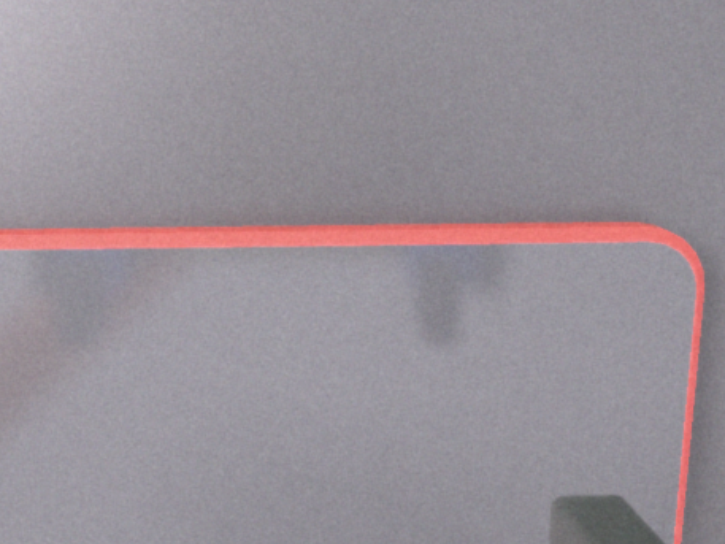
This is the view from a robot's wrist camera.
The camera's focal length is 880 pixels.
* **the phone located at (249, 387) depth estimate (centimeters):** 14.4
* **sensor-to-spot at (605, 173) distance (centimeters):** 14.8
* **the spot at (203, 424) distance from lens (centimeters):** 14.5
* **depth of the spot at (238, 181) (centimeters):** 14.5
* **measured distance the spot at (184, 160) to the phone located at (249, 387) (centimeters):** 3.9
